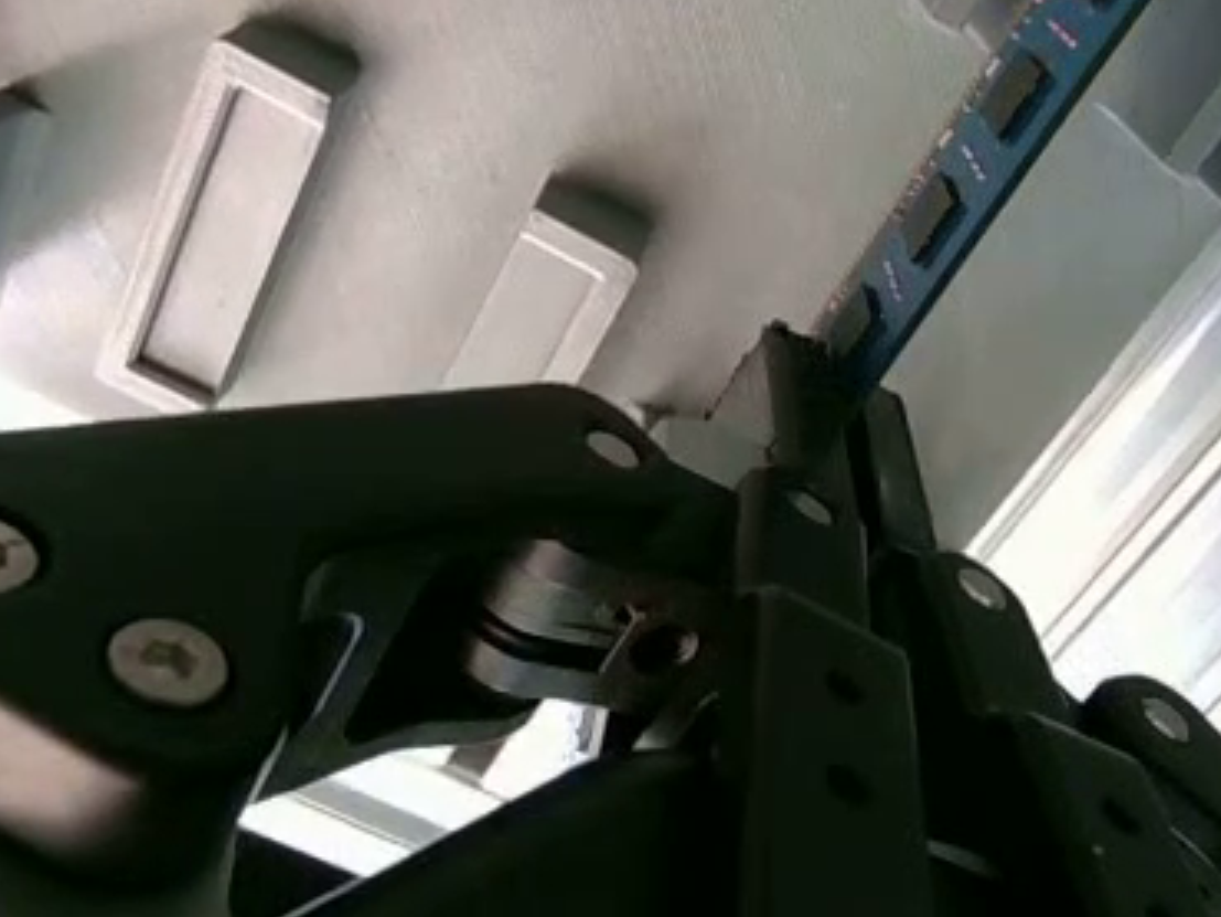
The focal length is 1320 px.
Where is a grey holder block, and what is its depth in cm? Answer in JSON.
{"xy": [246, 147], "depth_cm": 18.1}
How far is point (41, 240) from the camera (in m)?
0.200
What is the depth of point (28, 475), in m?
0.083
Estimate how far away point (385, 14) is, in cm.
18.1
